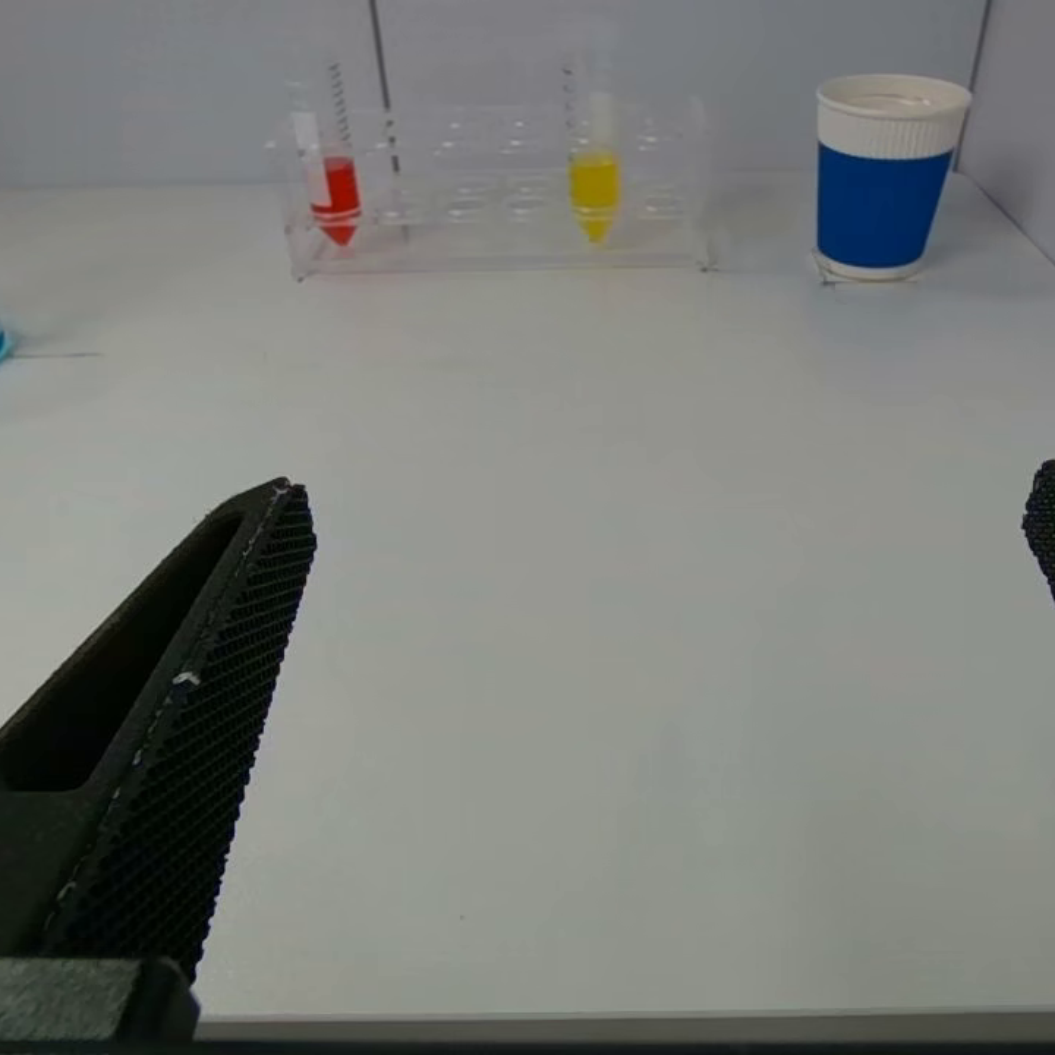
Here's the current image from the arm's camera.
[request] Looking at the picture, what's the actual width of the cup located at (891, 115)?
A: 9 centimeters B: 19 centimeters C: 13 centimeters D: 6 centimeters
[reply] D
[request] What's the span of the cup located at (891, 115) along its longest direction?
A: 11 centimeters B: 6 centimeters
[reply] A
